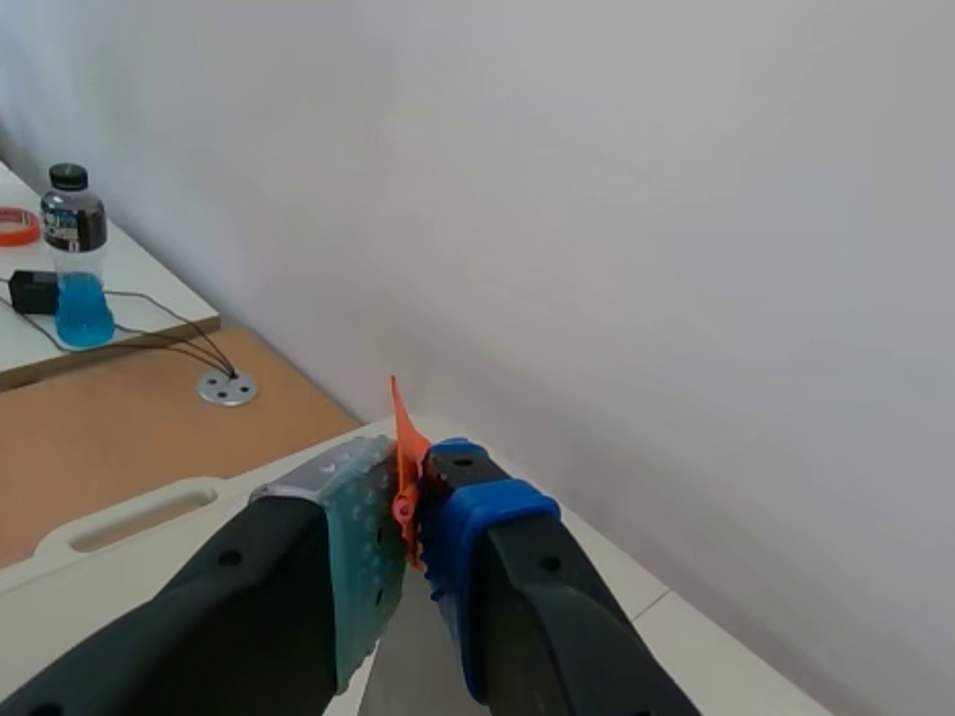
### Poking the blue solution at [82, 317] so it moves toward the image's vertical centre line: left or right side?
left

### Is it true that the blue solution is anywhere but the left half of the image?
no

